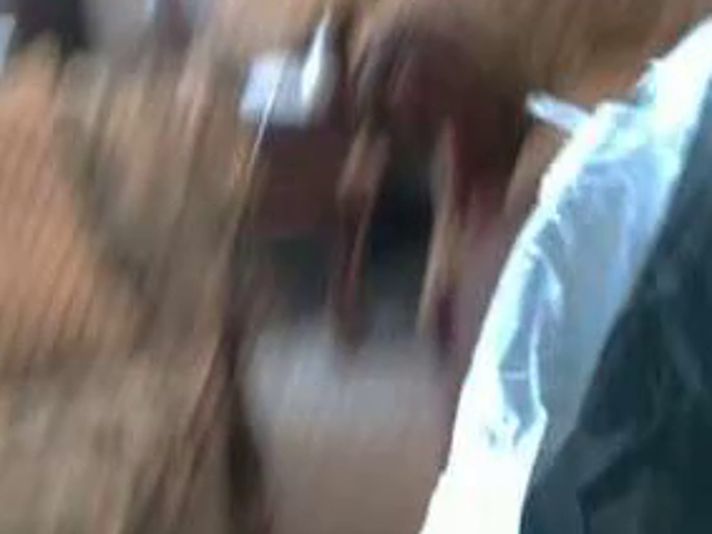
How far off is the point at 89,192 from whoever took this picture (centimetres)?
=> 111.2
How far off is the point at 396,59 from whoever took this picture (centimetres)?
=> 163.3
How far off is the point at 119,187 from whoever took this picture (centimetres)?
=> 111.3
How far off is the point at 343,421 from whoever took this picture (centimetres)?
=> 163.1
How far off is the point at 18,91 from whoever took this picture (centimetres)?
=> 115.2
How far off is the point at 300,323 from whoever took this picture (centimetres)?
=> 190.3
